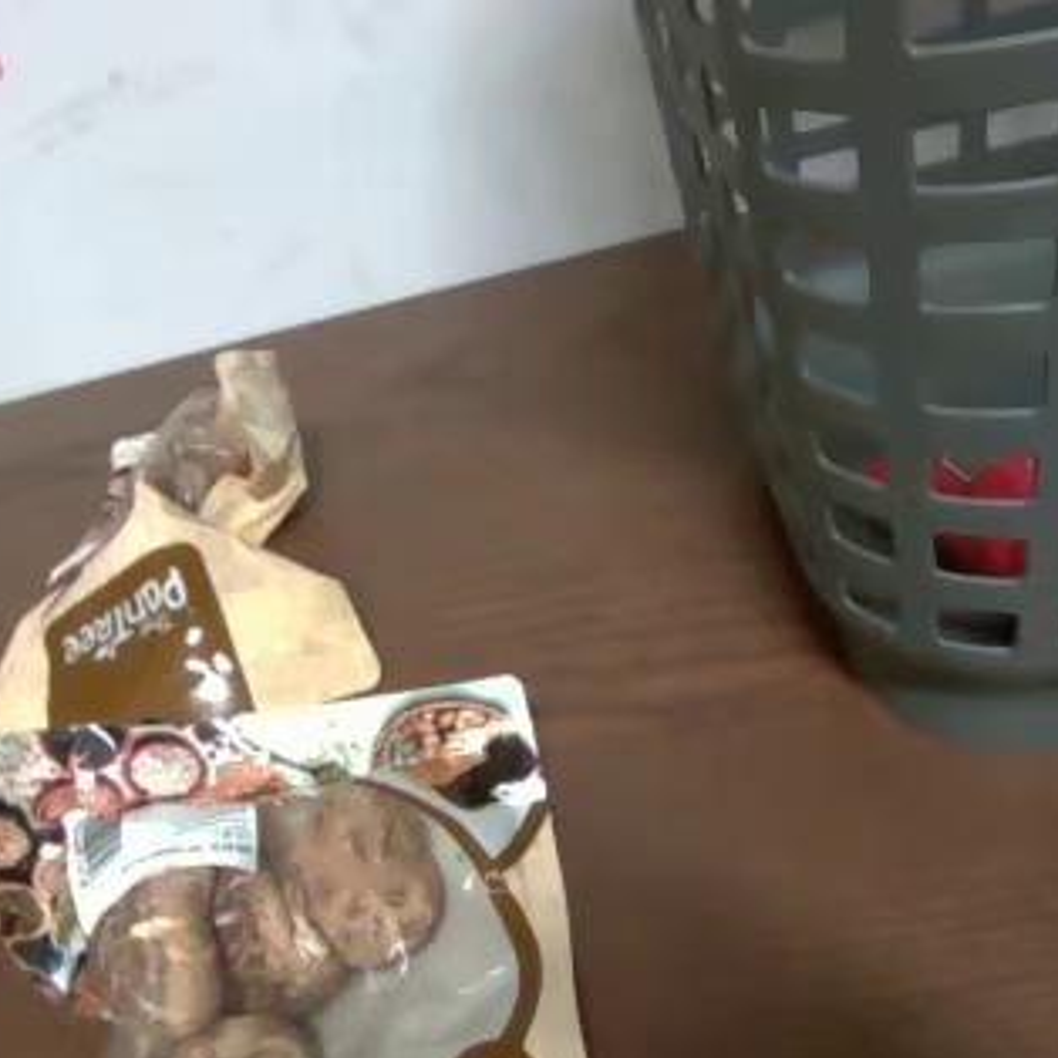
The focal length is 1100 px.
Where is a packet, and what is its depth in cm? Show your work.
Location: (291, 908)
Edge pixels: (46, 989), (566, 942)
Size in the image = √((566 - 46)² + (989 - 942)²) = 522 px
Real size ≈ 12.7 cm
Distance = focal length × real size / size in the image = 1100 × 12.7 / 522 = 26.8 cm
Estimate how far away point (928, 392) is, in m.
0.217
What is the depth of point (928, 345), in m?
0.198
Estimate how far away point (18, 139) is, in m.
0.562
